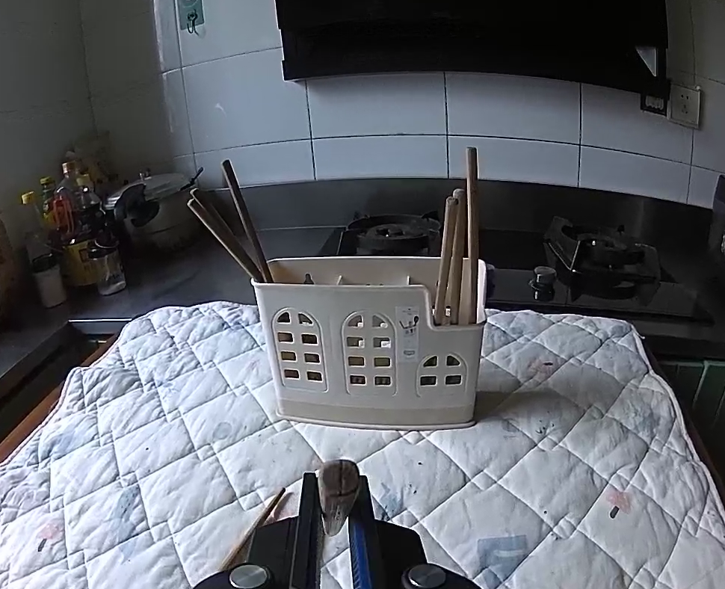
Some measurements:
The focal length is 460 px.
depth of the rack at 371,343 (inches): 15
the point at 45,499 depth value (inches): 13
the point at 400,120-the point at 244,259 closer to camera: point at 244,259
